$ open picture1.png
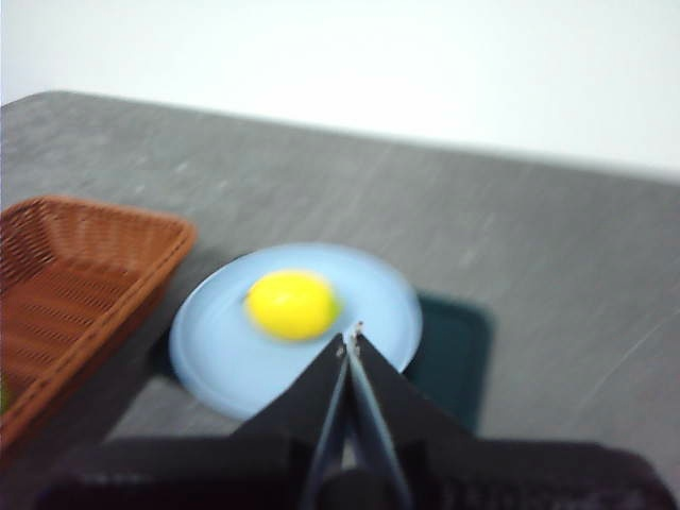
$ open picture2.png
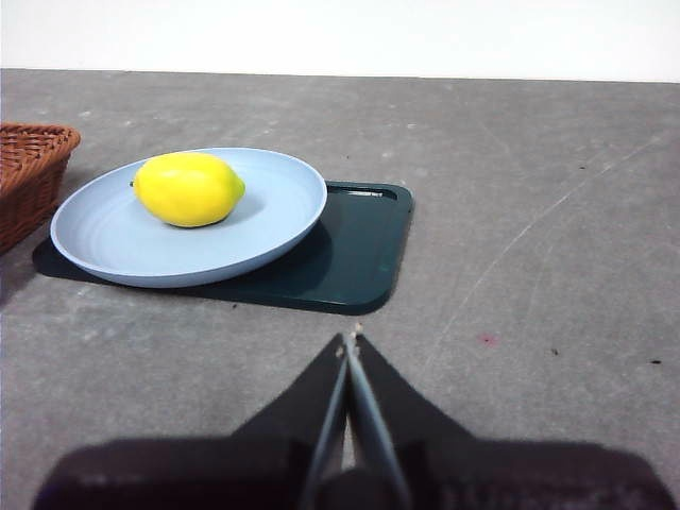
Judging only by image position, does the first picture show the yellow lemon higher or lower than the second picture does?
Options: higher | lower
lower
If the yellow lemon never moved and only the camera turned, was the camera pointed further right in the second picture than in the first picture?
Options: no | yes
yes
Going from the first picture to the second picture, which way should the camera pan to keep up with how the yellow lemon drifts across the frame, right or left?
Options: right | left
left
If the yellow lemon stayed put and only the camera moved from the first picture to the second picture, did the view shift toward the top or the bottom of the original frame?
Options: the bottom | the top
the bottom
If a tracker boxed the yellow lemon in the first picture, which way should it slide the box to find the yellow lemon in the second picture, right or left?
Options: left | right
left
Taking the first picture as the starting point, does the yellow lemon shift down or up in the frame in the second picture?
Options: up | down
up
